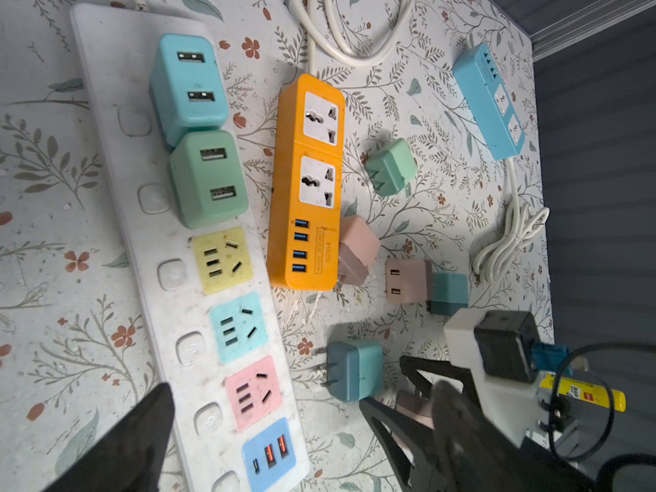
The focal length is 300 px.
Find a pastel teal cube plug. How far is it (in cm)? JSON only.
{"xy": [390, 167], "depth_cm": 28.9}
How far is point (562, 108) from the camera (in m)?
0.62
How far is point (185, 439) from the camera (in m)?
0.17
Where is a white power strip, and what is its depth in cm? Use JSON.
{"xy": [119, 35], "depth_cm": 16.4}
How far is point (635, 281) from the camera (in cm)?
52.4
